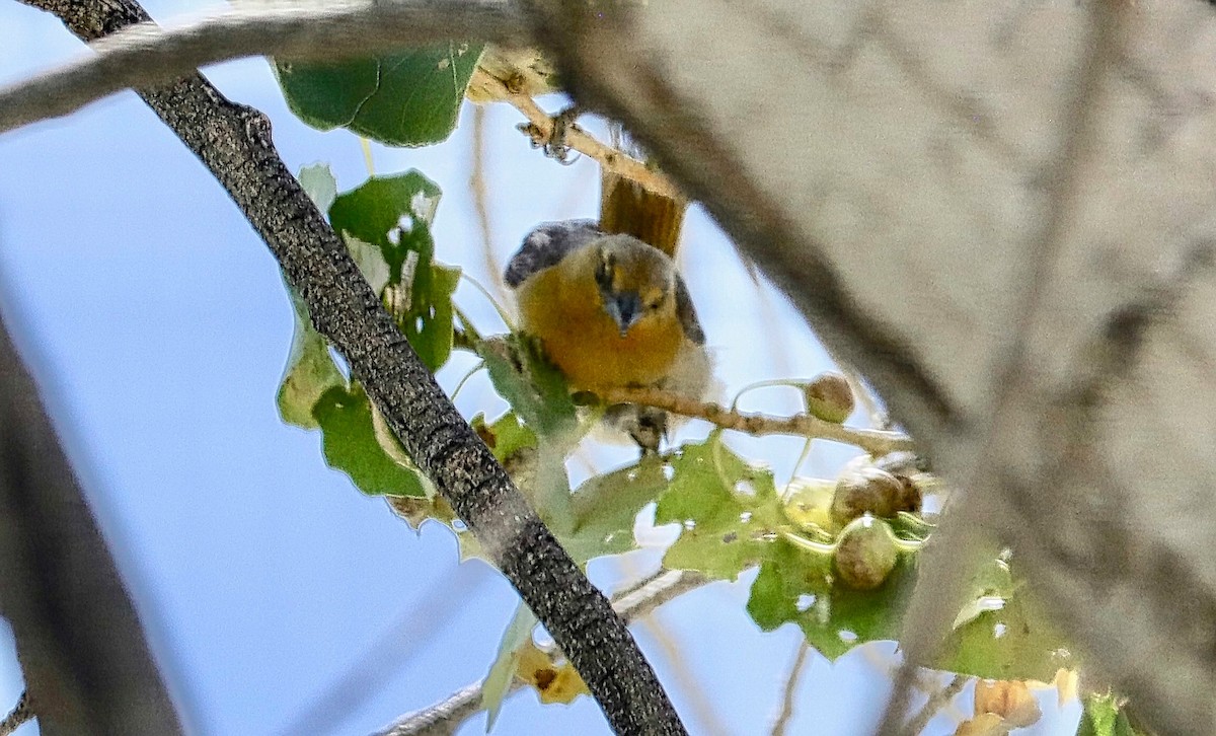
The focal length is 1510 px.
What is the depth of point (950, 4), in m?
0.27
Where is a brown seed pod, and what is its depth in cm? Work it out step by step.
Position in the image: (865, 494)
Edge pixels: (832, 503), (902, 486)
Apparent size = sqrt((902 - 832)**2 + (503 - 486)**2) = 72 px
True size ~ 2.1 cm
Depth = focal length * true size / apparent size = 1510 * 2.1 / 72 = 44.0 cm
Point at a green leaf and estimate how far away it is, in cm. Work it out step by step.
Position in the image: (304, 337)
Edge pixels: (302, 425), (318, 164)
Apparent size = sqrt((318 - 302)**2 + (425 - 164)**2) = 261 px
True size ~ 7.7 cm
Depth = focal length * true size / apparent size = 1510 * 7.7 / 261 = 44.5 cm
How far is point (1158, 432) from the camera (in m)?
0.27
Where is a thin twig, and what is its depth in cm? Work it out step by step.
Position in the image: (761, 422)
Edge pixels: (603, 393), (912, 446)
Apparent size = sqrt((912 - 603)**2 + (446 - 393)**2) = 314 px
True size ~ 9.1 cm
Depth = focal length * true size / apparent size = 1510 * 9.1 / 314 = 43.8 cm
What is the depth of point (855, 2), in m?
0.26
